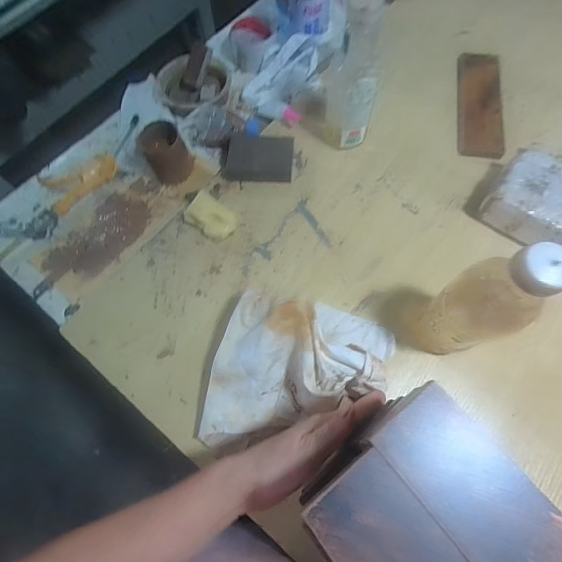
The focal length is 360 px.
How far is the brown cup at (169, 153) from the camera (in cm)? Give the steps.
Opposite edges: (147, 125), (184, 181)
Actual size ~ 10.2 cm
Apparent size = sqrt((184 - 147)**2 + (181 - 125)**2) = 67 px
Depth = focal length * actual size / apparent size = 360 * 10.2 / 67 = 54.8 cm
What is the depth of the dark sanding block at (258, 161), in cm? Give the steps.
Opposite edges: (225, 158), (293, 158)
Actual size ~ 10.2 cm
Apparent size = 293 - 225 = 68 px
Depth = focal length * actual size / apparent size = 360 * 10.2 / 68 = 54.0 cm
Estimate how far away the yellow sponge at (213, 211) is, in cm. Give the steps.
Opposite edges: (190, 201), (232, 232)
Actual size ~ 7.3 cm
Apparent size = sqrt((232 - 190)**2 + (232 - 201)**2) = 52 px
Depth = focal length * actual size / apparent size = 360 * 7.3 / 52 = 50.5 cm
